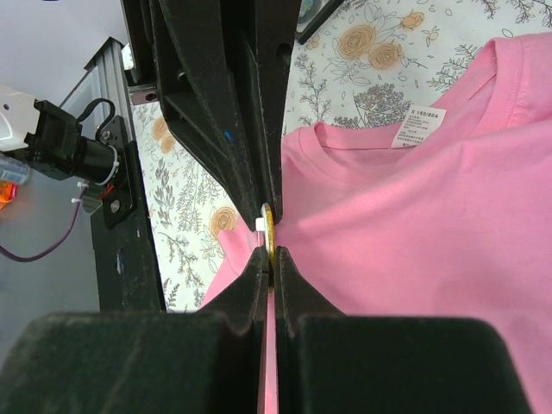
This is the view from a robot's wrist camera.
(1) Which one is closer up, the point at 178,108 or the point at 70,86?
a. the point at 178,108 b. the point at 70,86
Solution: a. the point at 178,108
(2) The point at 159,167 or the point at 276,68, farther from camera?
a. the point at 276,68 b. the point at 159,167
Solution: b. the point at 159,167
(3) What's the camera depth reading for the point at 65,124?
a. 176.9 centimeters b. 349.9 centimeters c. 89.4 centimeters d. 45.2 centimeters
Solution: d. 45.2 centimeters
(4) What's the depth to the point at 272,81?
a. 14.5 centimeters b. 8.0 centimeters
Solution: a. 14.5 centimeters
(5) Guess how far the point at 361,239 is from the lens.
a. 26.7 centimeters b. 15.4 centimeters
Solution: a. 26.7 centimeters
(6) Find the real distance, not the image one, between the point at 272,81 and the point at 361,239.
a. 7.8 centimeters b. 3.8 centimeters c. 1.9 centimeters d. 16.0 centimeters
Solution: d. 16.0 centimeters
